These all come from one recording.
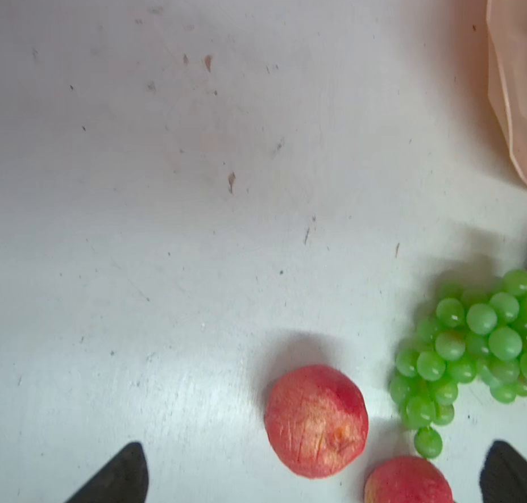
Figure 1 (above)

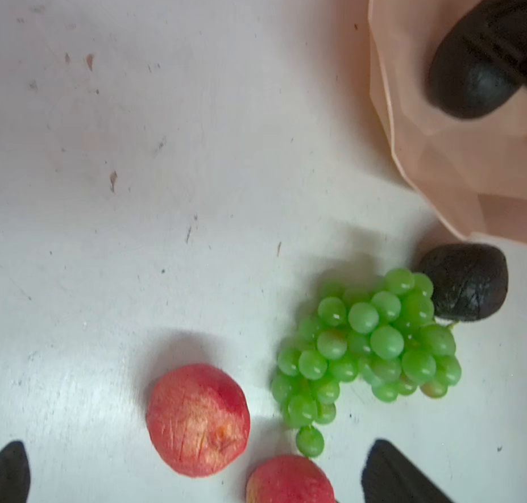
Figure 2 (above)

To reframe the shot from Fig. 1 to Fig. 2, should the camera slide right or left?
right

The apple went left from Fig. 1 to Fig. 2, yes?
yes

